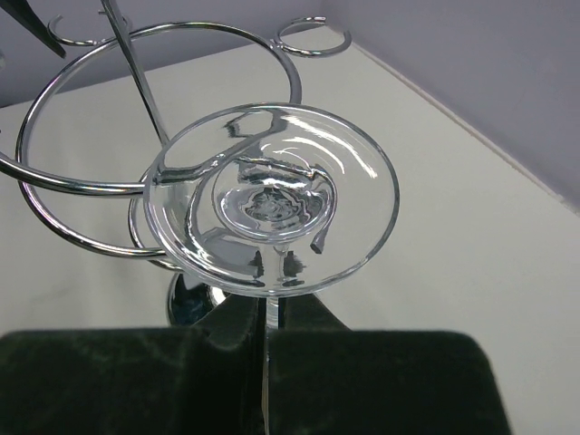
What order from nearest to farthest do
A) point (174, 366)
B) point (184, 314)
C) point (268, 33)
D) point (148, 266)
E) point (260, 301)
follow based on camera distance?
1. point (174, 366)
2. point (260, 301)
3. point (184, 314)
4. point (148, 266)
5. point (268, 33)

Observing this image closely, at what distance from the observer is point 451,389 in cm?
3.1

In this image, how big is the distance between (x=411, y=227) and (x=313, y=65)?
398 millimetres

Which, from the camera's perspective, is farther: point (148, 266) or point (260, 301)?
point (148, 266)

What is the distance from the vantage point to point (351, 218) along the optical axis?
0.112 m

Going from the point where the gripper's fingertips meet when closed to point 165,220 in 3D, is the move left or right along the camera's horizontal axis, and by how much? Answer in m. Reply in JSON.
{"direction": "left", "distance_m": 0.032}

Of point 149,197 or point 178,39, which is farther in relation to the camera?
point 178,39

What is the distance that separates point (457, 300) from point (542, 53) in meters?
0.297

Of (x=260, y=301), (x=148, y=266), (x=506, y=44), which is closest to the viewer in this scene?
(x=260, y=301)

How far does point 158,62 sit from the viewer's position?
2.367 feet

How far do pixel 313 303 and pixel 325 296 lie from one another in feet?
0.872

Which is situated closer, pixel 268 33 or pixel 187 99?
pixel 187 99

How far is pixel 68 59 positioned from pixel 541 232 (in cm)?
80.3

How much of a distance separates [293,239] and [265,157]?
1.22 inches

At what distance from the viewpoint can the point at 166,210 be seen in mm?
109

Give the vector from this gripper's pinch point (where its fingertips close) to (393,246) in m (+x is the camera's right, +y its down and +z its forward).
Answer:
(0.117, 0.011, 0.241)

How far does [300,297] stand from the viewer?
9.9cm

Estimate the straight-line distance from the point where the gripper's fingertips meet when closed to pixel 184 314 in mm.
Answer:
215

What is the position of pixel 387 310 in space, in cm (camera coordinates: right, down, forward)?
(9.2, 8.8, 34.3)

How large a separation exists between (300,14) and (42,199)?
0.640 metres

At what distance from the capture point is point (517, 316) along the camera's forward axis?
1.094 ft

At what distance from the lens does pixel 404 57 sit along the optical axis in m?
0.612

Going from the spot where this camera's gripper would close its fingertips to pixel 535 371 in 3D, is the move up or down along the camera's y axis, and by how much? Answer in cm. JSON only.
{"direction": "down", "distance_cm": 11.1}

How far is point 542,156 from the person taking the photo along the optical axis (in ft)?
1.447

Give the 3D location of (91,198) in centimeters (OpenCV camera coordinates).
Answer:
(-25.9, -2.6, 45.6)

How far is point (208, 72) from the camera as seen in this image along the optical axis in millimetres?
656

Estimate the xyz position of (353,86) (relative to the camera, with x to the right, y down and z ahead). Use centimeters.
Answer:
(10.5, -22.7, 60.6)
